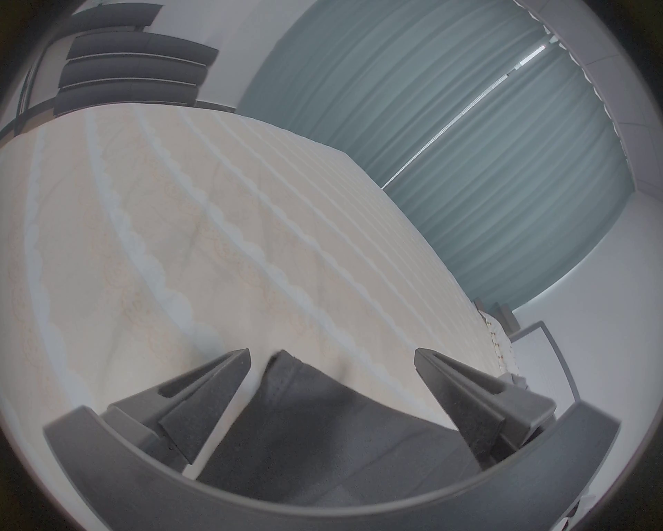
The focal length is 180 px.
What's the 3D distance pixel (x=390, y=325) to pixel (x=315, y=196)? In inches, please. Tell me briefly. -> About 10 in apart.
delta depth pixel (x=453, y=178) vs pixel (x=315, y=196)? In inches, please. Tell me briefly. -> Approximately 29 in.
How far away from the viewer does pixel (x=245, y=408) sit? In inches, please. Tell me briefly. -> Depth: 3 in.
Let me know the depth of pixel (x=390, y=325). In inches, please. Tell me briefly. -> 9 in from the camera.
Need depth of pixel (x=317, y=115) from the camera. In inches, please. Tell me briefly. -> Depth: 46 in.
More than 7 in between the camera and pixel (x=255, y=363)? -> No.
If I'm looking through this camera, how far away is pixel (x=250, y=340)? In inches, please. Answer in a sentence. -> I'd estimate 4 in.
Distance, pixel (x=250, y=340) to pixel (x=453, y=178)? In inches, please. Answer in a sentence. -> They're about 59 in apart.
